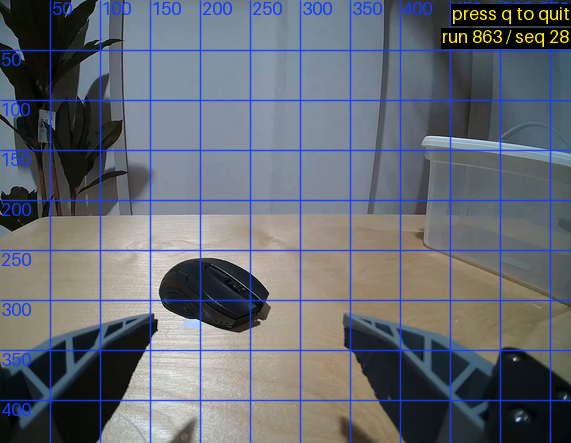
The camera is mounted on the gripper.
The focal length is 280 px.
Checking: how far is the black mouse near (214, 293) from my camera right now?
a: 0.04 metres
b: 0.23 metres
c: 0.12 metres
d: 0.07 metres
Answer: b
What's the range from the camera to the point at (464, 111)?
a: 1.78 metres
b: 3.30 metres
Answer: a
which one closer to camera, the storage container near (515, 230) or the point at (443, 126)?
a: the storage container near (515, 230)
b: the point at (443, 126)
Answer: a
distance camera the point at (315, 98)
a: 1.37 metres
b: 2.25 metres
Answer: a
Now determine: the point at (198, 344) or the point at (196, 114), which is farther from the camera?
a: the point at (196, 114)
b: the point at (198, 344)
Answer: a
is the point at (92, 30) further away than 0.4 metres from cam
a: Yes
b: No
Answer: a
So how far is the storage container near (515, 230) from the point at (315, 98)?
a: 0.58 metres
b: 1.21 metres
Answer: b
